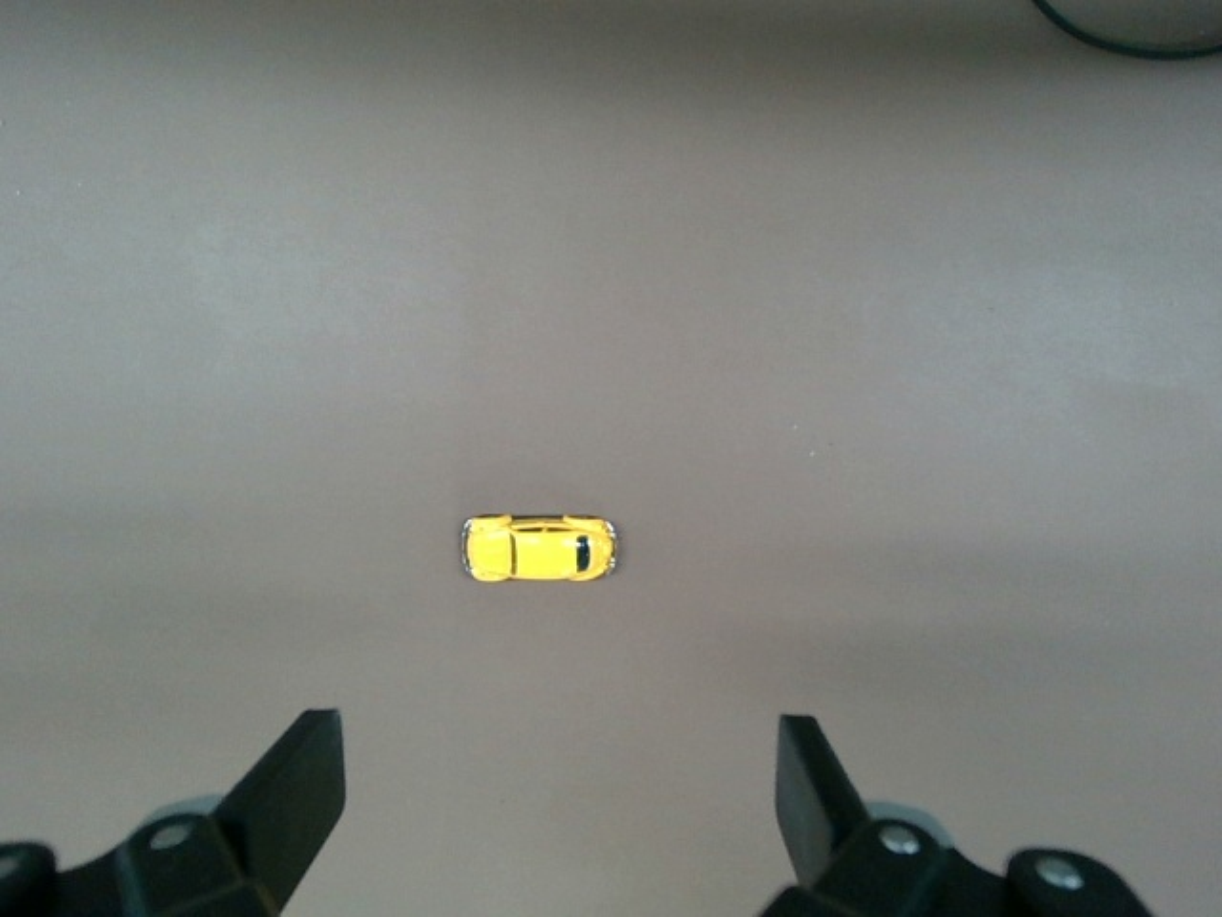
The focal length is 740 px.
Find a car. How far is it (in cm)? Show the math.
Location: (541, 551)
Endpoints: (463, 548), (617, 548)
Size in the image = 617 - 463 = 154 px
Physical size ≈ 11.1 cm
Distance from the camera = focal length × physical size / size in the image = 740 × 11.1 / 154 = 53.3 cm
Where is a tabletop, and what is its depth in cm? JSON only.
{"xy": [917, 289], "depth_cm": 52.9}
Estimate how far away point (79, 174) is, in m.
0.52
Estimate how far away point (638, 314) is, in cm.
53.3
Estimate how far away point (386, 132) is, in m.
0.52
